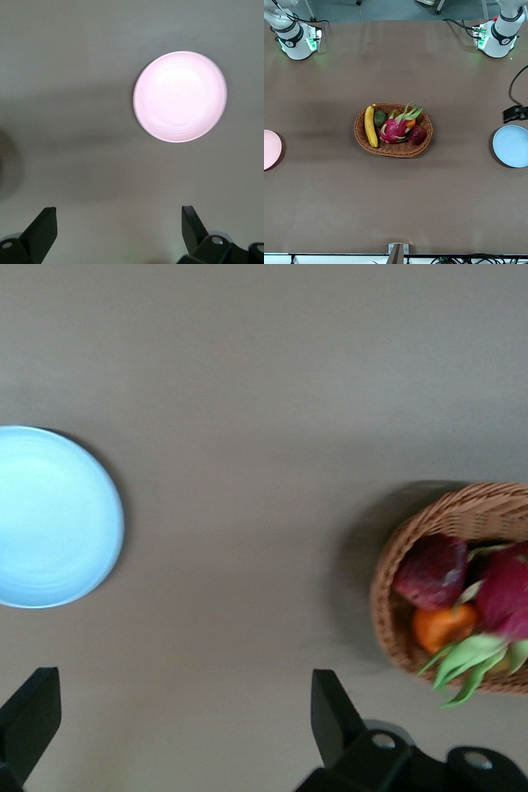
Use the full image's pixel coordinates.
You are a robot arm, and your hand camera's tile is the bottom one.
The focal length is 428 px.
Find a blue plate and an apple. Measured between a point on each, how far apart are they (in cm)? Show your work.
Blue plate: at (21, 517), depth ≈ 46.5 cm
Apple: at (430, 573), depth ≈ 44.3 cm
Difference in the image plane ≈ 44.1 cm
Depth difference = 46.5 − 44.3 = 2.2 cm
Straight-line distance = √(difference in the image plane² + depth difference²) = √(44.1² + 2.2²) = 44.2 cm
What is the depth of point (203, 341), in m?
0.438
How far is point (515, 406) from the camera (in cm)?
48.1
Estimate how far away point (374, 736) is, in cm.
10.6
